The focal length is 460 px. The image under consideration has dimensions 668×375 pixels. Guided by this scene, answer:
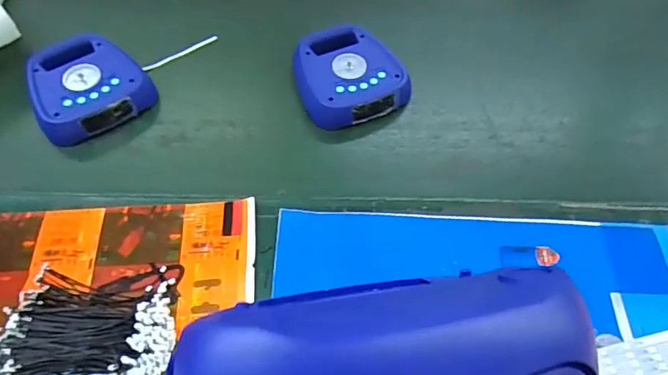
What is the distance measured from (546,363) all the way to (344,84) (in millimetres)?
553

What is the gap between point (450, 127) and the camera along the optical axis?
692 mm

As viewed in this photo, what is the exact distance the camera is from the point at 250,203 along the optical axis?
0.60 metres

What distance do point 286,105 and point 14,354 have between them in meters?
0.45

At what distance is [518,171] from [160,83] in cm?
54.1

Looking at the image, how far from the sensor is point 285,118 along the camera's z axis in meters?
0.68

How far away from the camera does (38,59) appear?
66.6cm

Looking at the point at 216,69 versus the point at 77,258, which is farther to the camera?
the point at 216,69

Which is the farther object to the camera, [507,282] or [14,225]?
[14,225]

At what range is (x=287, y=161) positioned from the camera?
2.074ft

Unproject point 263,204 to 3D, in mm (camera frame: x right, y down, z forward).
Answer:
(-91, 22, 597)

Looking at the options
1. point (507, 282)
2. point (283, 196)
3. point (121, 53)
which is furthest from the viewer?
point (121, 53)

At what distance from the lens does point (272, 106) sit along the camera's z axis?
2.282 ft

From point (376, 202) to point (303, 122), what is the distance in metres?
0.17

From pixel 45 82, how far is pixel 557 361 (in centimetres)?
71.0

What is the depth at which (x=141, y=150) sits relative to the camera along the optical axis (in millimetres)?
648

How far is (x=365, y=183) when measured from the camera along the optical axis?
0.61 metres

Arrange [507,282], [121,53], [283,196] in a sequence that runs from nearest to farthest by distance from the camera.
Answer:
[507,282] → [283,196] → [121,53]

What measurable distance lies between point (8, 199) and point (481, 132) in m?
0.65

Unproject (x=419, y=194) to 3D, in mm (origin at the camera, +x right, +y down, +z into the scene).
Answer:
(113, 9, 613)

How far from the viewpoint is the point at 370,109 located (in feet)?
2.20

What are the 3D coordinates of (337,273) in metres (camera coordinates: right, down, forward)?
(0.004, 0.105, 0.563)
